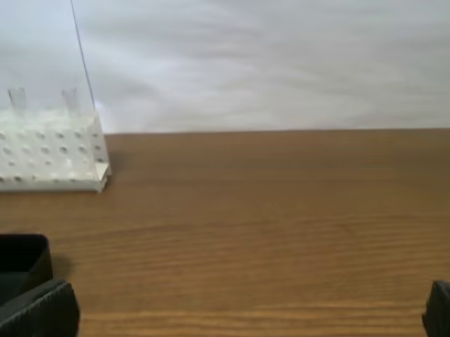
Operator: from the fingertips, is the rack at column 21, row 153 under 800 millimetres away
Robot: yes
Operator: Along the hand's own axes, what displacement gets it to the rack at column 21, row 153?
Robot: left by 283 millimetres; down by 92 millimetres; forward by 326 millimetres
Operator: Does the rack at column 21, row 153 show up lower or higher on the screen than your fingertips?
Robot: higher
